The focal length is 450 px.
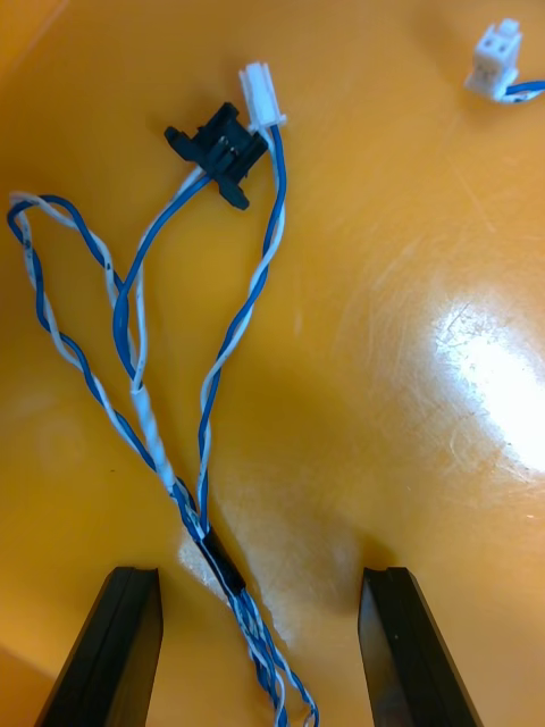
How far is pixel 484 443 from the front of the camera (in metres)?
0.091

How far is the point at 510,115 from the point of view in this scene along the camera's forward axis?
0.227 ft

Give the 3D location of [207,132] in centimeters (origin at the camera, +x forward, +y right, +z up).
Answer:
(6.6, -0.8, 3.4)

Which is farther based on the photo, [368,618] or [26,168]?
[368,618]

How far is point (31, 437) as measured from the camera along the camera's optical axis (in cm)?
8.6

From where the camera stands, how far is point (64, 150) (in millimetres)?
68

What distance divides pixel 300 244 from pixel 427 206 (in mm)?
22

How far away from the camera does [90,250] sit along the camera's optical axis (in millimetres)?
71

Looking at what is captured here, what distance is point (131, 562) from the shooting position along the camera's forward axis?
0.097 metres

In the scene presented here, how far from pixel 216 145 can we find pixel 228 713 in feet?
0.438

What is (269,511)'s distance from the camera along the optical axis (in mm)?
94

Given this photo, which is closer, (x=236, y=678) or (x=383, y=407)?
(x=383, y=407)

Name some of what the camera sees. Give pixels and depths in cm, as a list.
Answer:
- black connector (219, 147): 6.6 cm

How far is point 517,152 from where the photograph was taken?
0.071 metres

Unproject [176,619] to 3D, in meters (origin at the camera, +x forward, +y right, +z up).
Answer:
(0.103, -0.020, -0.060)

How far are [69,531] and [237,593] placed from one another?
3.8 cm

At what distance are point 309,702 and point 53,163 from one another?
133mm
